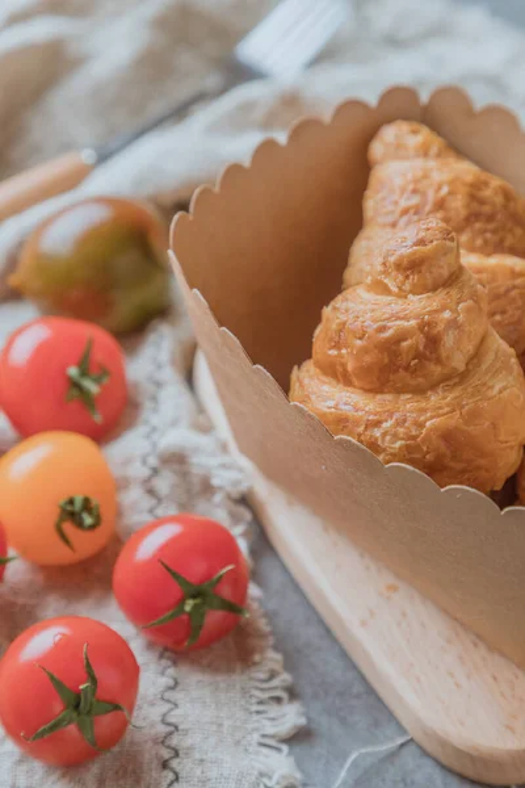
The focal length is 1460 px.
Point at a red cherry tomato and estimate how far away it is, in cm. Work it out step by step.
Position in the image: (183, 581)
Opposite edges: (134, 533), (231, 629)
Size in pixels = √((231 - 134)² + (629 - 533)²) = 136 px
True size ≈ 3.1 cm
Depth = focal length × true size / size in pixels = 1460 × 3.1 / 136 = 33.3 cm
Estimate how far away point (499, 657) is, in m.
0.322
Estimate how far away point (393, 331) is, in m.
0.305
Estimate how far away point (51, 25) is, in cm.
46.0
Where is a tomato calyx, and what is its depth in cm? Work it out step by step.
Position in the image: (78, 707)
Opposite edges: (36, 741), (97, 680)
Size in pixels = √((97 - 36)² + (741 - 680)²) = 86 px
True size ≈ 1.8 cm
Depth = focal length × true size / size in pixels = 1460 × 1.8 / 86 = 30.6 cm
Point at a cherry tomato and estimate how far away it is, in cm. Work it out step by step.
Position in the image: (99, 263)
Opposite edges: (19, 263), (168, 264)
Size in pixels = √((168 - 19)² + (264 - 263)²) = 149 px
True size ≈ 4.1 cm
Depth = focal length × true size / size in pixels = 1460 × 4.1 / 149 = 40.2 cm
